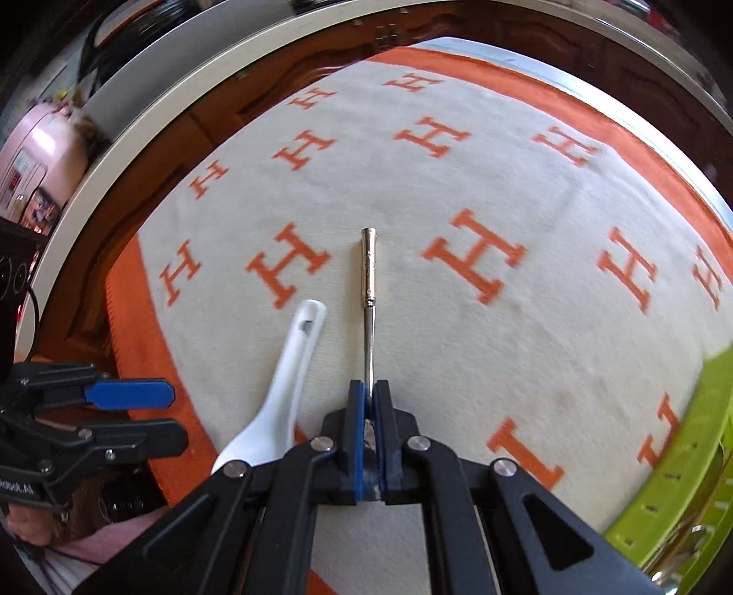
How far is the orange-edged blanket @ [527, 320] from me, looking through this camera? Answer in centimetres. Approximately 12.4 centimetres
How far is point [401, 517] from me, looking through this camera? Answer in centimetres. Approximately 10.5 centimetres
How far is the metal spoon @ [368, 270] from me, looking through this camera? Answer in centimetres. Approximately 14.7 centimetres
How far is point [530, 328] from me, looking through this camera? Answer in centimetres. Approximately 12.2 centimetres
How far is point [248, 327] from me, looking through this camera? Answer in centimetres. Approximately 15.7 centimetres
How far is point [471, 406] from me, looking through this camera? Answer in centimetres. Approximately 11.7 centimetres
